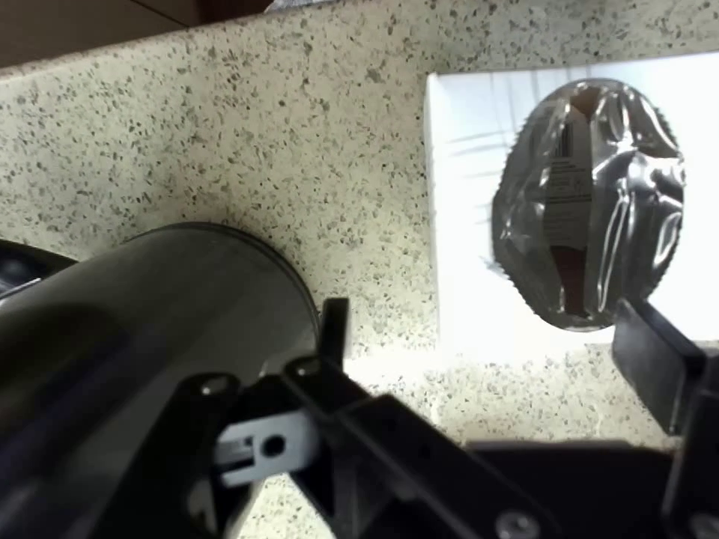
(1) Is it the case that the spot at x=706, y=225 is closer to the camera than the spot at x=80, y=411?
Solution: no
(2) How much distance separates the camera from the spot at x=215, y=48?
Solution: about 0.328 m
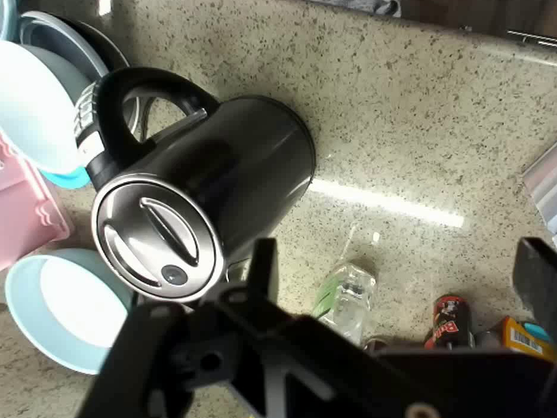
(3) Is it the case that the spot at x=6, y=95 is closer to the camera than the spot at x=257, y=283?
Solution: no
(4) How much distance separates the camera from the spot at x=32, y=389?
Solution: about 0.898 m
